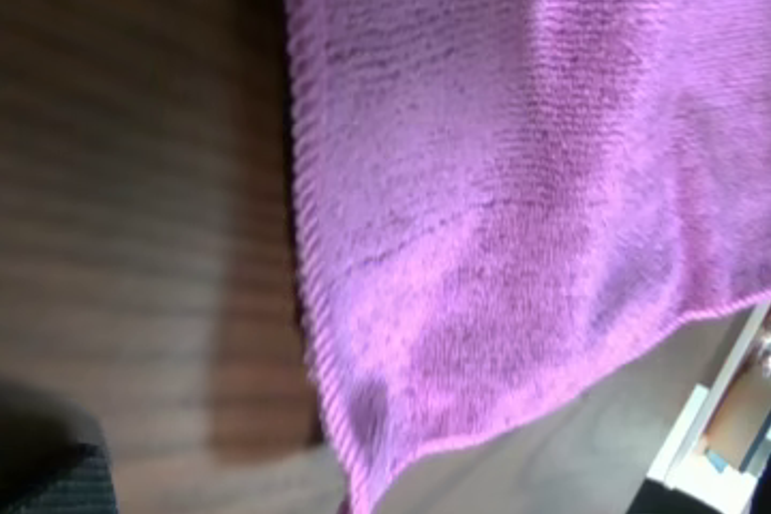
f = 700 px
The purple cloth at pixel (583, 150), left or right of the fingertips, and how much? The lateral shift required before the jaws line up with the purple cloth at pixel (583, 150) is 3.7 centimetres right.
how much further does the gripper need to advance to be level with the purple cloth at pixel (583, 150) Only counting the approach direction, the purple cloth at pixel (583, 150) is forward of the fingertip plane by 8.3 centimetres.
